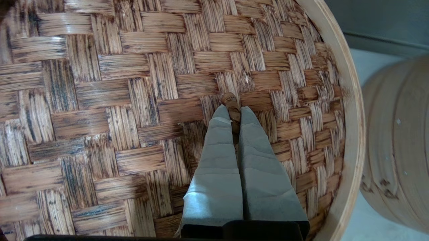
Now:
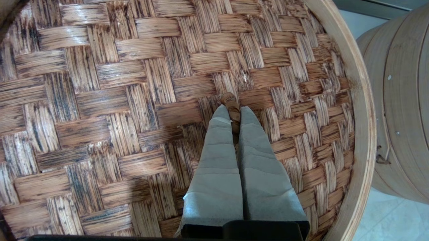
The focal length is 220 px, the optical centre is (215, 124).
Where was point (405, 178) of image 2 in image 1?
[412, 213]
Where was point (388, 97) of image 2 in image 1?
[397, 139]
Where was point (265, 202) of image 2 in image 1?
on the gripper
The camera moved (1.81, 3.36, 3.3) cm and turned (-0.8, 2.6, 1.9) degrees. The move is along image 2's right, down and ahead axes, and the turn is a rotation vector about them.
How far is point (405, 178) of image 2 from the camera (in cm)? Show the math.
In image 1: (412, 213)
Lens distortion: small
Corrected for the turn = (412, 213) rotated by (0.8, -2.6, -1.9) degrees = (396, 200)
Disparity in y = 200 − 178 = 22 px
Pixels from centre = 200 − 124 = 76 px
Depth = (focal length × move down − pixels from centre × move ahead) ÷ disparity = (220 × 3.36 − 76 × 3.3) ÷ 22 = (739.2 − 250.8) ÷ 22 = 488.4 ÷ 22 = 22.2 cm
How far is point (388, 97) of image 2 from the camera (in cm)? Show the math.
In image 1: (397, 139)
Lens distortion: small
Corrected for the turn = (397, 139) rotated by (0.8, -2.6, -1.9) degrees = (381, 130)
Disparity in y = 130 − 97 = 33 px
Pixels from centre = 130 − 124 = 6 px
Depth = (focal length × move down − pixels from centre × move ahead) ÷ disparity = (220 × 3.36 − 6 × 3.3) ÷ 33 = (739.2 − 19.8) ÷ 33 = 719.4 ÷ 33 = 21.8 cm
